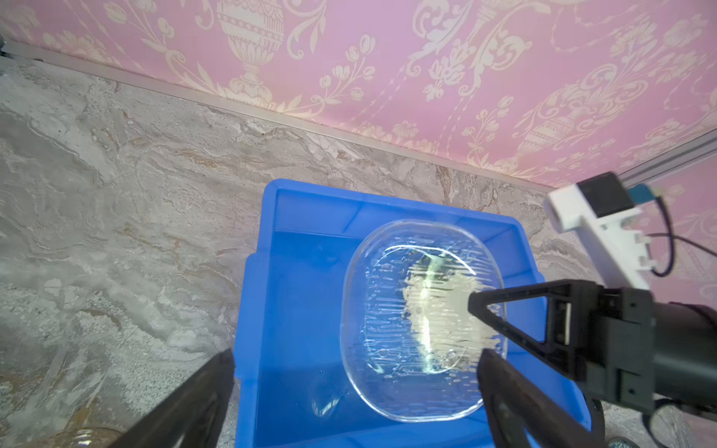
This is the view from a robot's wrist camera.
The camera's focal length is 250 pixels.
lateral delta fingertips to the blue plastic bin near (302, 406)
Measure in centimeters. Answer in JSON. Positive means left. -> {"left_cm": 5.6}
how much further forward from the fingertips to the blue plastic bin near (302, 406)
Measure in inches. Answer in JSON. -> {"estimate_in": 3.6}
